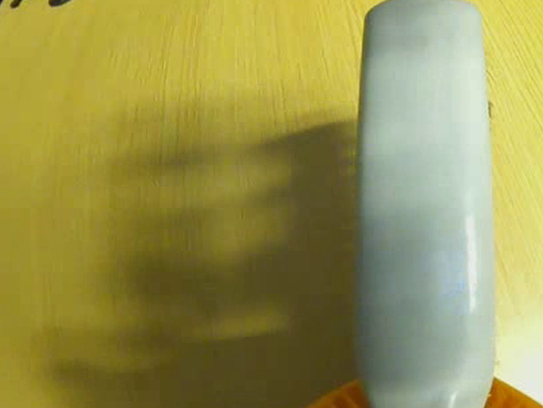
(1) Between pixel (338, 126) and the yellow tabletop @ (162, 136), what's the distance?
Solution: 3.9 inches
(2) Report the depth value at pixel (338, 126).
Solution: 8.3 inches
(3) Do you think the small grey broom @ (424, 203) or the yellow tabletop @ (162, 136) is closer to the camera?
Solution: The small grey broom
(4) More than 4 inches between the camera and pixel (121, 364)? Return a boolean.
Solution: True
(5) What's the distance from my viewpoint to pixel (103, 34)?
Solution: 10.7 inches
(6) Pixel (78, 4) — depth?
Solution: 11.4 inches
(7) Could you estimate how far pixel (243, 227) is from the camera?
Solution: 8.1 inches
(8) Which would the camera see as farther away: pixel (436, 164) or pixel (294, 372)?
Solution: Pixel (294, 372)
